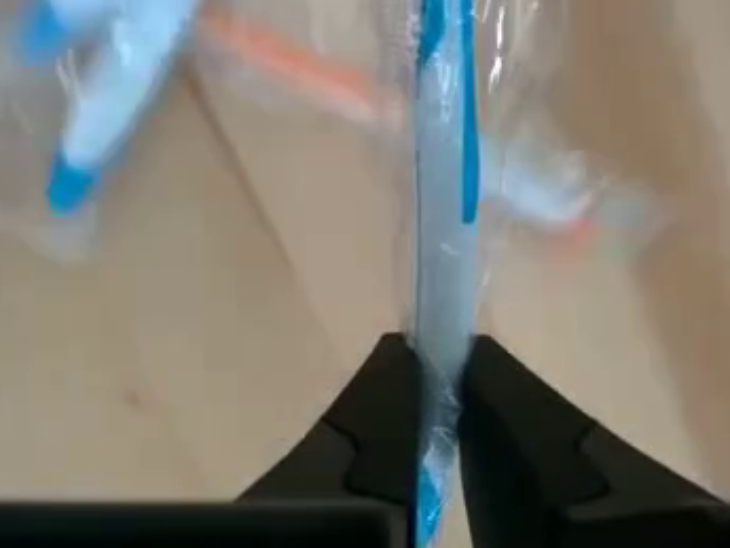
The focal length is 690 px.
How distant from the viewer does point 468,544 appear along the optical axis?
20.2cm

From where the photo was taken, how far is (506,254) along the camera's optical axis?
18.7 cm

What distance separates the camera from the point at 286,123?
166mm

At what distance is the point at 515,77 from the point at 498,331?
0.225ft

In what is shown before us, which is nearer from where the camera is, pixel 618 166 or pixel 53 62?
pixel 53 62

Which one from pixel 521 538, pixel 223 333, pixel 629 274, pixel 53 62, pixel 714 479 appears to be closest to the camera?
pixel 521 538

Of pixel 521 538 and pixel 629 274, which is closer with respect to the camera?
pixel 521 538

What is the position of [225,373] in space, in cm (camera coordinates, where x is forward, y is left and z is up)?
(17.5, 3.5, -2.5)

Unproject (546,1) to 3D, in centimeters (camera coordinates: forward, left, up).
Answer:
(17.5, -4.7, 7.1)

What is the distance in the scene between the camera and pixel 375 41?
6.57 inches

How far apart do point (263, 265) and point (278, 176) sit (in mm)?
22

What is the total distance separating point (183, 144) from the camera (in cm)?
16.1

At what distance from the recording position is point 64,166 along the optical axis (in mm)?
154

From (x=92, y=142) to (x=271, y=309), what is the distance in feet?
0.190

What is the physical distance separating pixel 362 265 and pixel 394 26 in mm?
60

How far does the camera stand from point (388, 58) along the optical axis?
0.168 m

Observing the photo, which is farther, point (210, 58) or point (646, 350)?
point (646, 350)

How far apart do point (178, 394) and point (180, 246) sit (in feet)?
0.123

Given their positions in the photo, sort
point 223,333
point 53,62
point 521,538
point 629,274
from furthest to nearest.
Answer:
point 629,274 > point 223,333 > point 53,62 > point 521,538

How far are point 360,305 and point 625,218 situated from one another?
0.262 ft

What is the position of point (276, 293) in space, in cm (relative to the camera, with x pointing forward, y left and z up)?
(17.4, 2.2, -0.5)

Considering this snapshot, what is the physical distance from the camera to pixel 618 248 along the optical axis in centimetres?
19.5

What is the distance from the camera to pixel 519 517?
0.228 feet
